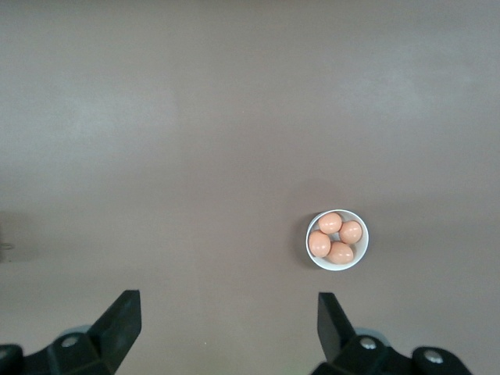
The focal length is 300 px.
I'm about to grab the tan-orange egg at (341, 254). How wide is it?
4.2 centimeters
Estimate depth: the tan-orange egg at (341, 254).
55.4 centimeters
The bowl — depth?
56.8 centimeters
